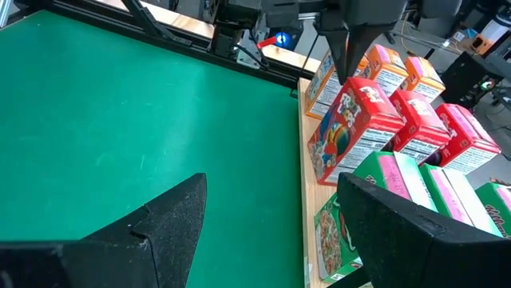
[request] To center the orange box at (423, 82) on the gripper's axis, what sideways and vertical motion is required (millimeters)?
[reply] For the TCP to aim directly at the orange box at (423, 82), the required in-plane correction is 232 millimeters right and 6 millimeters up.
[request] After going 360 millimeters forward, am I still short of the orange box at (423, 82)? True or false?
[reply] False
